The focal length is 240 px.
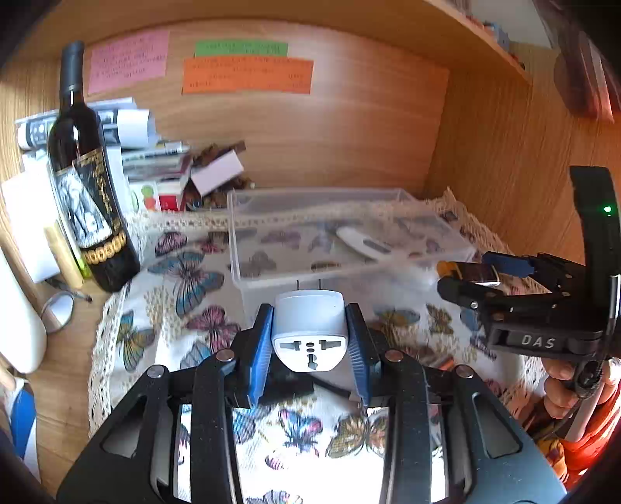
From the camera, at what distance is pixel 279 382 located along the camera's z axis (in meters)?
0.163

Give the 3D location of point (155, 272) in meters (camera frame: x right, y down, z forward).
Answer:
(-0.176, 0.025, 0.226)

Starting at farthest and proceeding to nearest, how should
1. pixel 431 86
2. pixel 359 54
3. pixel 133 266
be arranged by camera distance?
pixel 431 86
pixel 359 54
pixel 133 266

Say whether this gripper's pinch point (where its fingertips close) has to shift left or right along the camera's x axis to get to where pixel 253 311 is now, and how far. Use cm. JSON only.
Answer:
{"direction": "left", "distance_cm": 4.4}

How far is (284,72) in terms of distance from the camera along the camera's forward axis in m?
0.298

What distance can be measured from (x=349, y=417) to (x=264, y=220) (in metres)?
0.277

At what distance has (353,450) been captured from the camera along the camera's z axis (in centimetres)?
12.1

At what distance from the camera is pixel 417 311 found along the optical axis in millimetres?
240

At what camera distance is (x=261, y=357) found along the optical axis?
0.081 metres

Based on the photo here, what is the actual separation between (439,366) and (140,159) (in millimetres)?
393

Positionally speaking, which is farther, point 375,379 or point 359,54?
point 359,54

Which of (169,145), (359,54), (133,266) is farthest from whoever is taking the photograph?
(359,54)

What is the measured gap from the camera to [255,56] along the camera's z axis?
266 mm

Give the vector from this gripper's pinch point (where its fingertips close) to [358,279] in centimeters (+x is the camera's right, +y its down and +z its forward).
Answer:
(5.6, 0.0, 14.3)

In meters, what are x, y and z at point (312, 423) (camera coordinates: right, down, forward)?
(0.002, 0.127, 0.139)

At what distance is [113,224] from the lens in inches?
7.30

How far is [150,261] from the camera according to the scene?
254mm

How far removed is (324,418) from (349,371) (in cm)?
4.8

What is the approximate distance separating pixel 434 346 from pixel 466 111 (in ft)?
1.503

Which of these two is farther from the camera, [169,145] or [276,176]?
[276,176]

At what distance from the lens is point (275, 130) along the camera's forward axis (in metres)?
0.356

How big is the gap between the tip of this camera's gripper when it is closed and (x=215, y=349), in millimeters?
106

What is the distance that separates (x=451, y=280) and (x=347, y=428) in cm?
13.3

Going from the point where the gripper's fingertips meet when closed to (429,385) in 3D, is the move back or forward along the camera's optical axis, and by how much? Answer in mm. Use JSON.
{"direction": "back", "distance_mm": 68}

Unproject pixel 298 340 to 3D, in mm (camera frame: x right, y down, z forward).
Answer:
(-6, 43, 107)

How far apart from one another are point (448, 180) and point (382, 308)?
0.375 meters

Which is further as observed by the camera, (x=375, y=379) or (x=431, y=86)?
(x=431, y=86)
